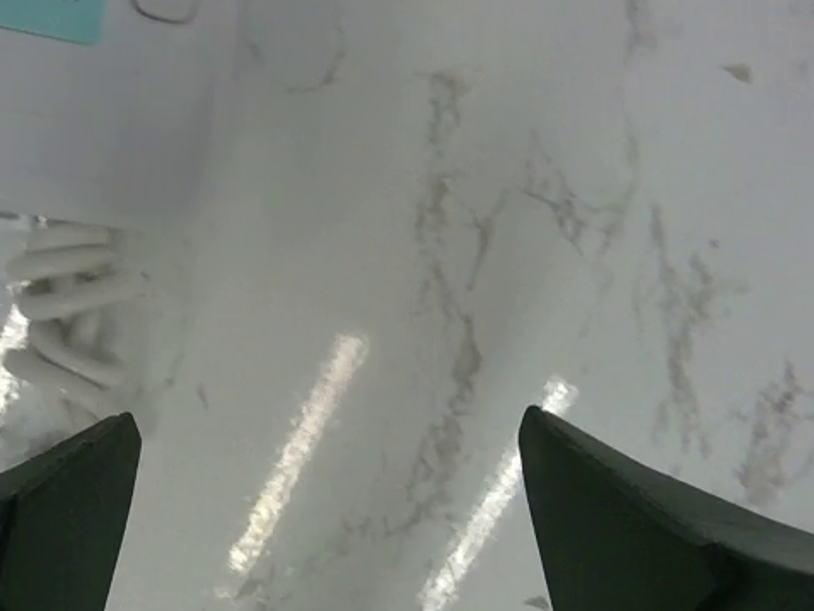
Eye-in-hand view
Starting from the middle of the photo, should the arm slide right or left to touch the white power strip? left
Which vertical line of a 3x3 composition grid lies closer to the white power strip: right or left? left
